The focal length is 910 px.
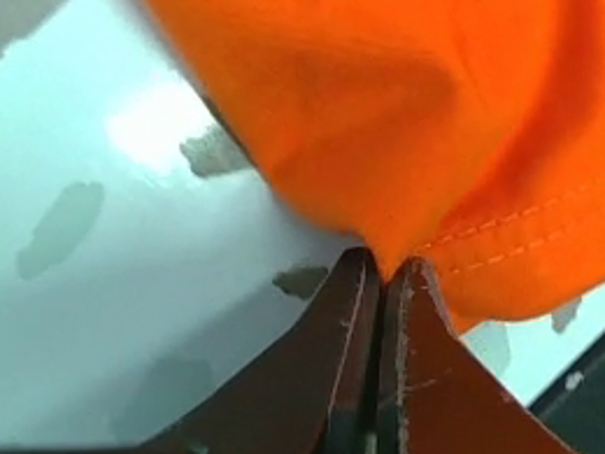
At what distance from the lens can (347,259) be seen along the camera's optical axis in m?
0.14

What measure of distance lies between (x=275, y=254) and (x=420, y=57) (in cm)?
4.1

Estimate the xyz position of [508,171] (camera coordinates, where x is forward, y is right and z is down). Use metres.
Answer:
(0.154, 0.036, -0.010)

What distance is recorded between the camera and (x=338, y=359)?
0.10 m

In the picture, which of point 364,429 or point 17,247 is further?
point 17,247

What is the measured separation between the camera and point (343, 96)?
14.4 cm

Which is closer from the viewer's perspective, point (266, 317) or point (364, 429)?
point (364, 429)

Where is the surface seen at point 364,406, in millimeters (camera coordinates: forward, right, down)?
(89, 6, 17)

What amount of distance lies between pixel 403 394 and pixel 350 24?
0.231 feet

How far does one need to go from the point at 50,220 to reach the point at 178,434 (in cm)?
6.5

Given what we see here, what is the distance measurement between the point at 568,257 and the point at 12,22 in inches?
3.81

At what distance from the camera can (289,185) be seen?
0.15 meters

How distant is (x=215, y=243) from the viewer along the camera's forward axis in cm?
15.1

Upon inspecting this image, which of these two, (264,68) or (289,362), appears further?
(264,68)

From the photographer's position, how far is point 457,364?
0.10m

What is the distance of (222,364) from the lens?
0.15m

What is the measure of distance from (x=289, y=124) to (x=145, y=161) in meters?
0.02

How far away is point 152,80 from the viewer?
0.465ft

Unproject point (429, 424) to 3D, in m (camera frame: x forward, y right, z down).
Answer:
(0.082, 0.011, 0.017)

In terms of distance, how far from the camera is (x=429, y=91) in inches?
5.74
